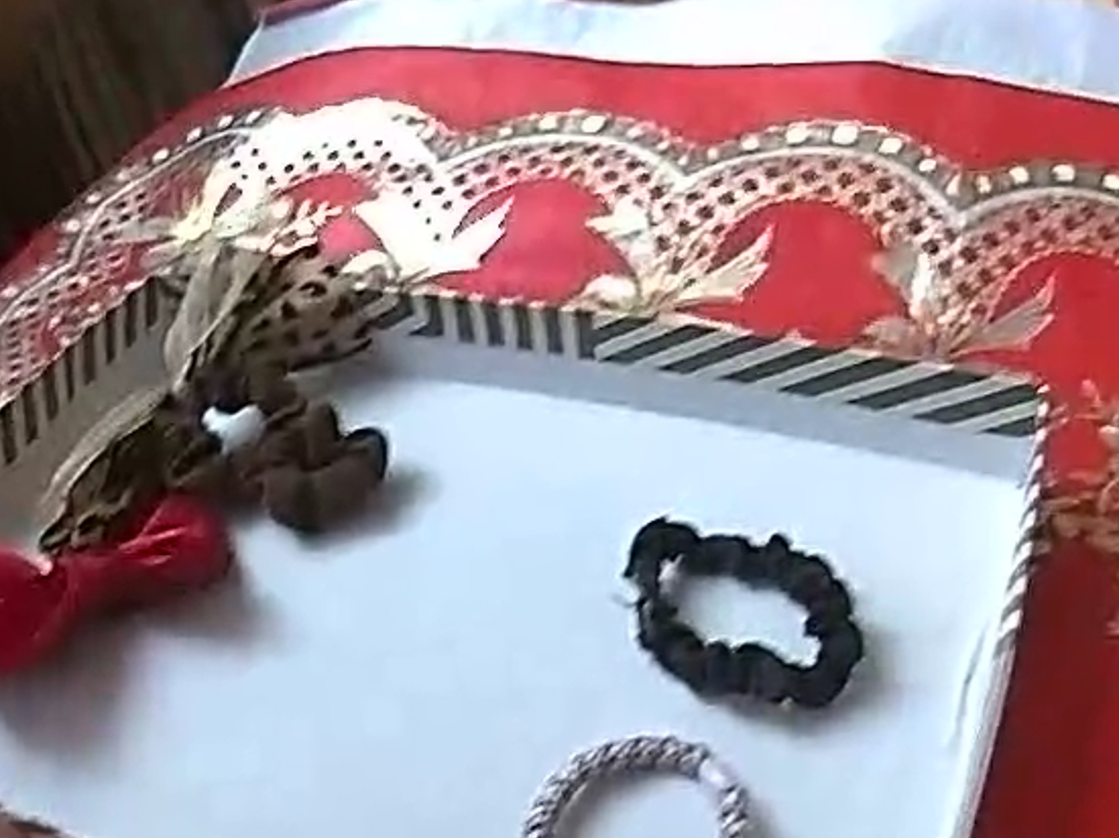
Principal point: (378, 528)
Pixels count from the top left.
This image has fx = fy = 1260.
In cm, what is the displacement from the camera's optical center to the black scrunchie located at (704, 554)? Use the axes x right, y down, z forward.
(8.7, -1.5, 34.5)
